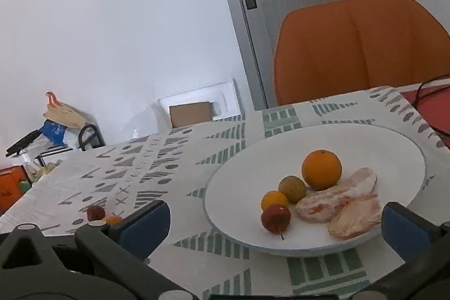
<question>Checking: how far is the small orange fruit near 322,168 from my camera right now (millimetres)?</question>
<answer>316mm</answer>
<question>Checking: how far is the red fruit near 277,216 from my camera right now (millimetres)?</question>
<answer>272mm</answer>
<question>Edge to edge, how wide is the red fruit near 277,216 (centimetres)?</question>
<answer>2.5cm</answer>
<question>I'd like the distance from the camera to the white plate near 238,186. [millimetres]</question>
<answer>333mm</answer>
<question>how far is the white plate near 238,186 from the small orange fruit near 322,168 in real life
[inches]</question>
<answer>3.4in</answer>
